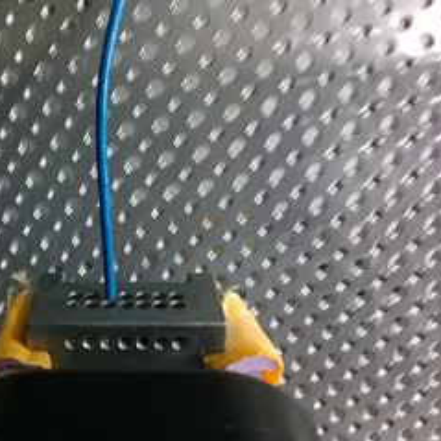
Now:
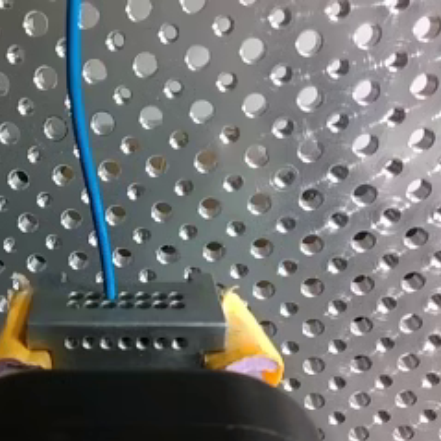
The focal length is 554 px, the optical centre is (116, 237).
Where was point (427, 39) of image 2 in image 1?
[393, 201]
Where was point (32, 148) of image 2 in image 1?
[133, 273]
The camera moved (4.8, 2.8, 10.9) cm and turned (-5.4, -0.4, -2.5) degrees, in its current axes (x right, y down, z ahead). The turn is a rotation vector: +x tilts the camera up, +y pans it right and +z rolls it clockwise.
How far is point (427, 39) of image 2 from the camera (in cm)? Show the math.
In image 1: (393, 201)
Lens distortion: small
Corrected for the turn = (393, 201) rotated by (5.4, 0.4, 2.5) degrees = (403, 160)
Parallax in y = 160 - 39 = 121 px
Pixels from centre = 160 - 237 = -77 px
Depth = (focal length * move down - pixels from centre * move ahead) / parallax = (554 * 2.8 - (-77) * 10.9) / 121 = (1551.2 - (-839.3)) / 121 = 2390.5 / 121 = 19.8 cm
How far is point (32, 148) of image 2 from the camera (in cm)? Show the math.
In image 1: (133, 273)
Lens distortion: small
Corrected for the turn = (133, 273) rotated by (5.4, 0.4, 2.5) degrees = (136, 222)
Parallax in x = 136 - 32 = 104 px
Pixels from centre = 136 - 116 = 20 px
Depth = (focal length * move right - pixels from centre * move ahead) / parallax = (554 * 4.8 - 20 * 10.9) / 104 = (2659.2 - 218) / 104 = 2441.2 / 104 = 23.5 cm
